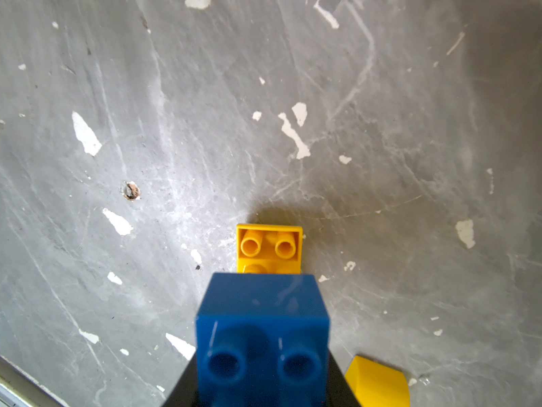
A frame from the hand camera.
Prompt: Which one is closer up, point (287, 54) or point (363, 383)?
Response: Point (287, 54).

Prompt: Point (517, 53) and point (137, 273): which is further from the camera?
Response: Point (137, 273).

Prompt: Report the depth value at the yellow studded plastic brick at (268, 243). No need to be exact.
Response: 0.12 metres.

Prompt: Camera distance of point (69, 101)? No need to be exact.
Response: 0.11 metres.

